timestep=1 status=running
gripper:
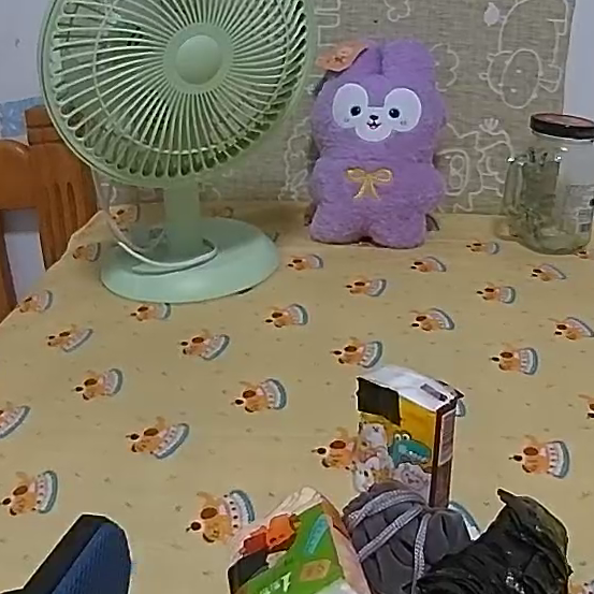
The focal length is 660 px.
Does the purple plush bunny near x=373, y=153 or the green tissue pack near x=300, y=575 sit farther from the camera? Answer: purple plush bunny
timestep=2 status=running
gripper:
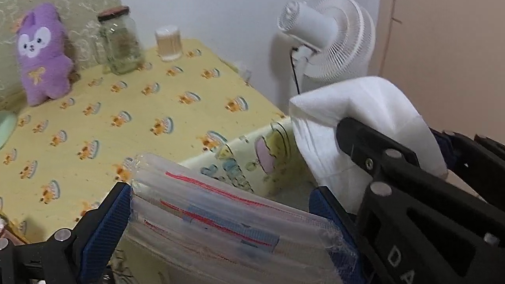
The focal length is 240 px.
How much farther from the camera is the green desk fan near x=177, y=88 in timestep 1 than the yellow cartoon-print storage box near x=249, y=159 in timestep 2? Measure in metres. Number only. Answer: 0.247
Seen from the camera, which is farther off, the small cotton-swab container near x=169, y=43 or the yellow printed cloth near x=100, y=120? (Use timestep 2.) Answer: small cotton-swab container
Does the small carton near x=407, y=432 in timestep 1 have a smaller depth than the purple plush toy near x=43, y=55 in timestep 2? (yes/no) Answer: Yes.
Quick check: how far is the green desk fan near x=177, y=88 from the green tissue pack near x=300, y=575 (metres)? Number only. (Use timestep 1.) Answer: 0.340
